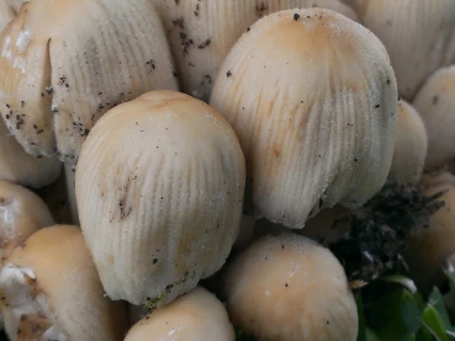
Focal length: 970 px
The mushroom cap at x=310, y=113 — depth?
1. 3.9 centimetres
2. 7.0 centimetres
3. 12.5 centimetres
3
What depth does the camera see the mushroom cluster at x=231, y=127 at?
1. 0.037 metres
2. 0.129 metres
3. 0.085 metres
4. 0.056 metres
2
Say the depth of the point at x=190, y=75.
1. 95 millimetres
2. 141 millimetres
2
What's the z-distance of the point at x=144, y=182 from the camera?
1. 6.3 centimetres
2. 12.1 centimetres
2
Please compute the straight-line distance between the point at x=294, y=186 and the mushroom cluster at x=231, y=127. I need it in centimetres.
1.1 centimetres
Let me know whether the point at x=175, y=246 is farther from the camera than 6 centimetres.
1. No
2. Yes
2
